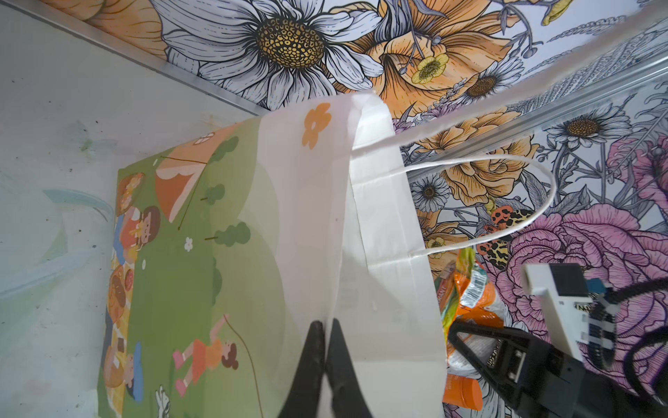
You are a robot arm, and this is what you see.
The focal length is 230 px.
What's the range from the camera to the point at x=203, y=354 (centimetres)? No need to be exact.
That's 13 centimetres.
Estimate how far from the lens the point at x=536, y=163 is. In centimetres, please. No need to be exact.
58 centimetres from the camera.
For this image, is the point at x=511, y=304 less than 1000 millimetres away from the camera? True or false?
true
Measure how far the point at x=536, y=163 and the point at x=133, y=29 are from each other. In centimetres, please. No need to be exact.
About 84 centimetres, straight-line.
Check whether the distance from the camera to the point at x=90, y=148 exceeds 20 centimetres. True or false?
true
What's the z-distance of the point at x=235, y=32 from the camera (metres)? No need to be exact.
That's 0.34 metres.
